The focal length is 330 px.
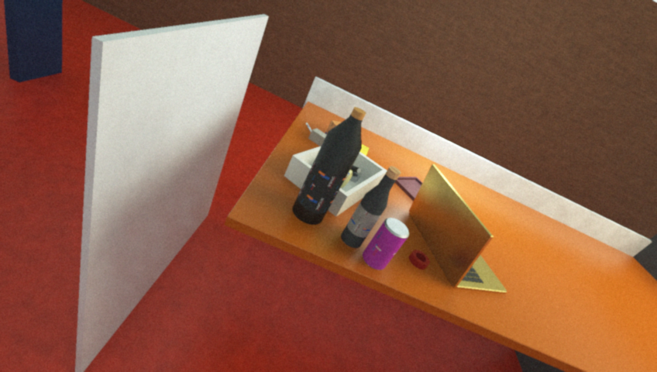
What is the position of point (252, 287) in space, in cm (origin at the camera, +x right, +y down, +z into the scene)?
(-40.8, 54.1, 177.6)

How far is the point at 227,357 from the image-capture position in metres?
1.437

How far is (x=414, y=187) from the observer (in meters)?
1.302

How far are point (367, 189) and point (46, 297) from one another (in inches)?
53.45

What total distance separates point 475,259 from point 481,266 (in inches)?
9.06

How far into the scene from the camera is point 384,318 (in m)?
1.990

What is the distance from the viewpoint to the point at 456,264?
88.1 cm

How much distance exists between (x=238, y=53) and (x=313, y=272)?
1314 millimetres

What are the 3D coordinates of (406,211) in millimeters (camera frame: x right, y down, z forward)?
(265, 86, 1129)

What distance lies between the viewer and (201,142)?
1.331m

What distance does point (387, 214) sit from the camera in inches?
41.73

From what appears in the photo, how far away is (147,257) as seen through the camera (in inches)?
52.00

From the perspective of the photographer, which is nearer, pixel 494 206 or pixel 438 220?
pixel 438 220

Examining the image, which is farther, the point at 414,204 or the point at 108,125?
the point at 414,204

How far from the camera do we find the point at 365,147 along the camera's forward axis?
1.329 m

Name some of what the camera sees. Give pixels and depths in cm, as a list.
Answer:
- can (385, 243): 77.4 cm
- bottle (369, 210): 78.9 cm
- laptop (453, 235): 90.1 cm

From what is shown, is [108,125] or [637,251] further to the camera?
[637,251]

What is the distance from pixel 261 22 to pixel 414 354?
186.5 cm
